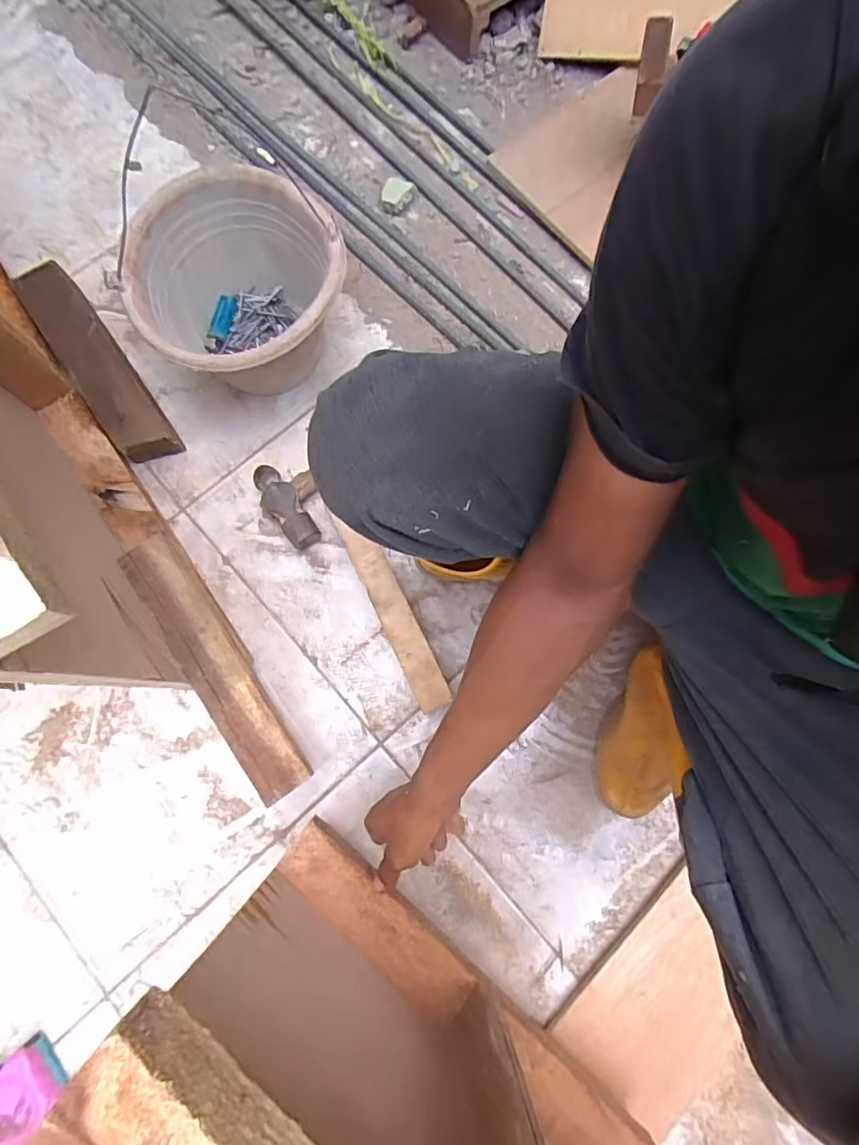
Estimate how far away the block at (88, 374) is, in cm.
72.0
